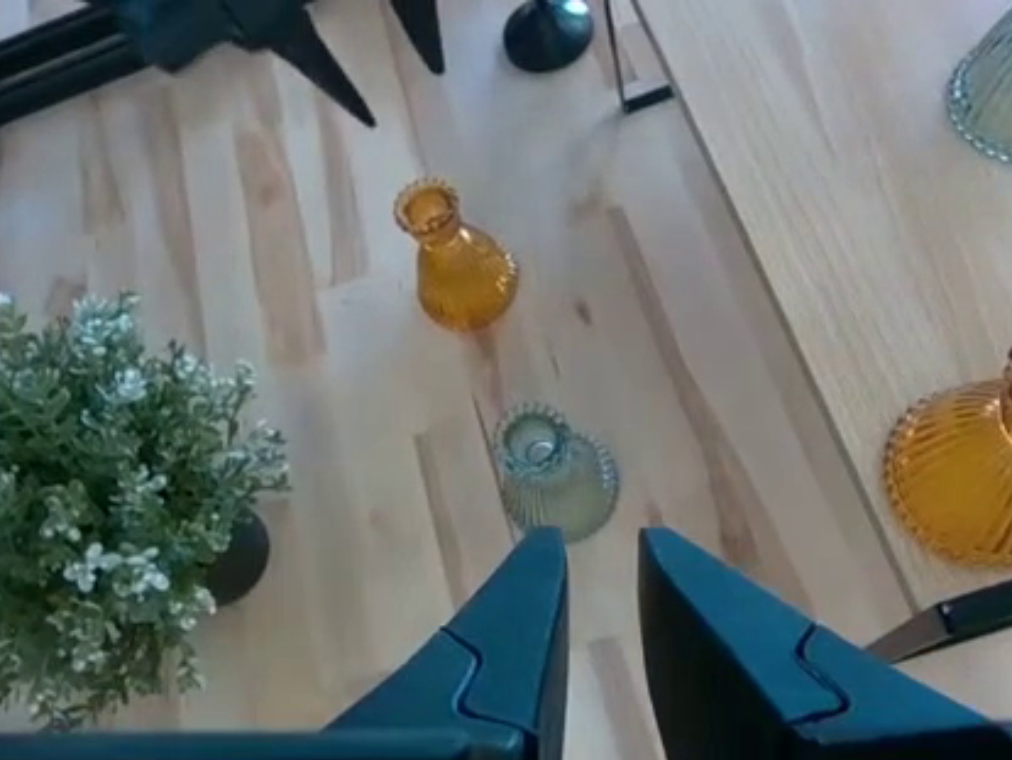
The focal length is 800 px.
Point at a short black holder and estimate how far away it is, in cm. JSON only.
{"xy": [553, 47], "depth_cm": 58.3}
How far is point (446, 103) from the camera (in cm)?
59.8
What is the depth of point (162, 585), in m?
0.322
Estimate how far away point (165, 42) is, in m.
0.313
